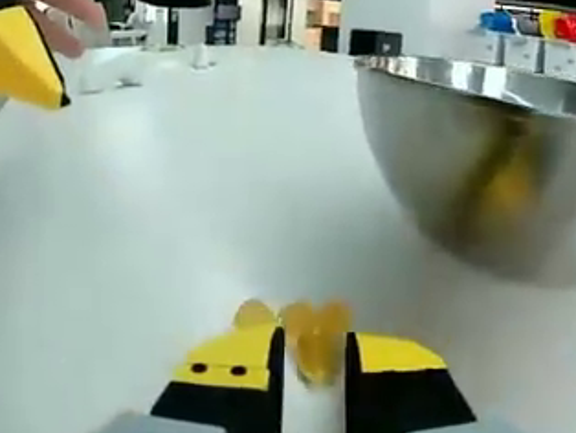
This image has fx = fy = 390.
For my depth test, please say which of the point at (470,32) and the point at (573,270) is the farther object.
point at (470,32)
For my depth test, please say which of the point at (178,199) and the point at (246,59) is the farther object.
point at (246,59)
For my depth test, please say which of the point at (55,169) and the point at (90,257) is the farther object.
point at (55,169)
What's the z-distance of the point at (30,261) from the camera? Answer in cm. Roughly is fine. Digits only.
16
